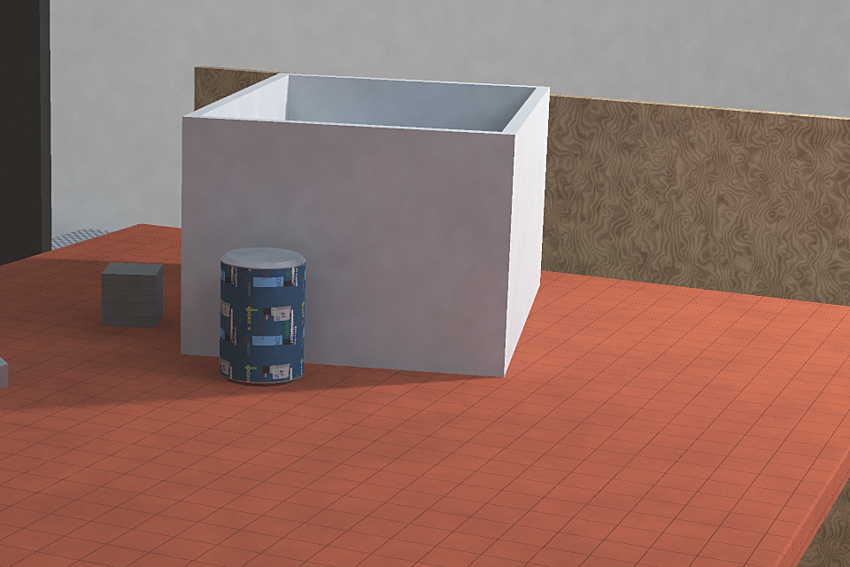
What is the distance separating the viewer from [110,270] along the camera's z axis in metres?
1.789

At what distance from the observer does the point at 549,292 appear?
2.003 meters

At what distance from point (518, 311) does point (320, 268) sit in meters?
0.218

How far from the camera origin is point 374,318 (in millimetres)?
1660

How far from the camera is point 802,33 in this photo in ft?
19.512

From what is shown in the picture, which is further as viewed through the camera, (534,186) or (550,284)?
(550,284)

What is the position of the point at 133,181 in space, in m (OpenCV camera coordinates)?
(-0.810, -0.284, 5.100)

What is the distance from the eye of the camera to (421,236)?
1.638 meters

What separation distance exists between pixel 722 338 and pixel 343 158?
0.447 metres

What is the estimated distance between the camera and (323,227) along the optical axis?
164.9 centimetres

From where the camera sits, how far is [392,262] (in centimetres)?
164.7

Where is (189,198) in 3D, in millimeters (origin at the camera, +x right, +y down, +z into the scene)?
(-214, -77, 1662)

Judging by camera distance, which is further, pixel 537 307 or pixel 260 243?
pixel 537 307

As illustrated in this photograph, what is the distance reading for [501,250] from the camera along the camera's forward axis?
1.631 metres

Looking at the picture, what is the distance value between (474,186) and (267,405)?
26.9 centimetres

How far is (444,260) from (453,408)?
0.509 ft

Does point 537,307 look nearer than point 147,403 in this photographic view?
No

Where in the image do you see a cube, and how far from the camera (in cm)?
[132, 295], 178.0 cm
